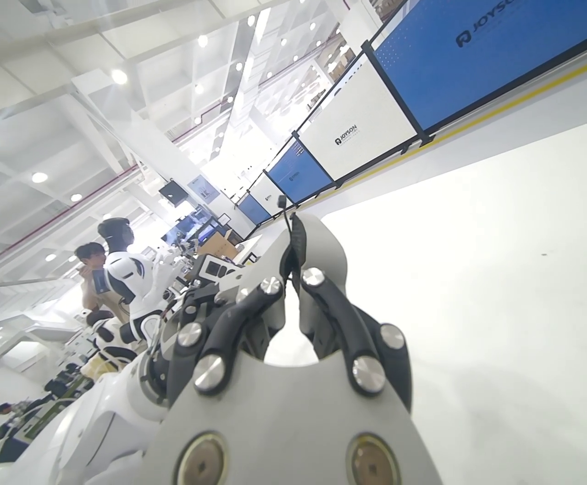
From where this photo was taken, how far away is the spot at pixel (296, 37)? approx. 5.73 metres
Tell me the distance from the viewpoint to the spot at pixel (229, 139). approx. 6.25 metres
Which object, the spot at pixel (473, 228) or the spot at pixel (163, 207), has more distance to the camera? the spot at pixel (163, 207)
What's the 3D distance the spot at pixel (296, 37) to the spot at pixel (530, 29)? approx. 6.20 metres
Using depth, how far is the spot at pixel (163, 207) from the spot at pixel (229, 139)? approx. 2.76 metres
